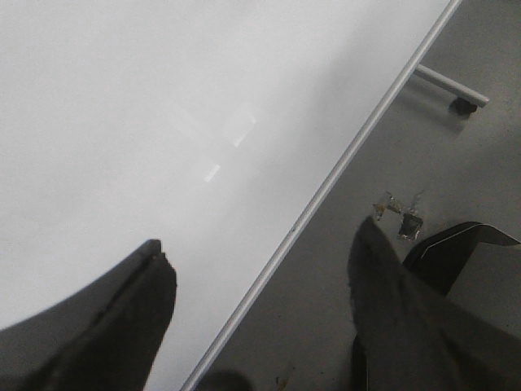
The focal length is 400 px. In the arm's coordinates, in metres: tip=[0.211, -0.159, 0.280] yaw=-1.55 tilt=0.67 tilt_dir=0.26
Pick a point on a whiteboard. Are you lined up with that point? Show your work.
Whiteboard: pixel (123, 98)
Spot straight below the gripper: (318, 300)
Error right in the image ≈ -0.126 m
Error up in the image ≈ 0.139 m
Image right, in the arm's axes = (cos(yaw), sin(yaw)) = (cos(-1.55), sin(-1.55)) = (0.021, -1.000)
Image up, in the arm's axes = (-sin(yaw), cos(yaw)) = (1.000, 0.021)
Move = error right × image right + error up × image up = -0.126 × (0.021, -1.000) + 0.139 × (1.000, 0.021) = (0.136, 0.129) m
Target = tip + move = (0.211, -0.159) + (0.136, 0.129) = (0.347, -0.030) m
Distance to move = √(0.136² + 0.129²) = 0.187 m
Lined up (within 0.02 m)? 0.187 ≥ 0.02, so no
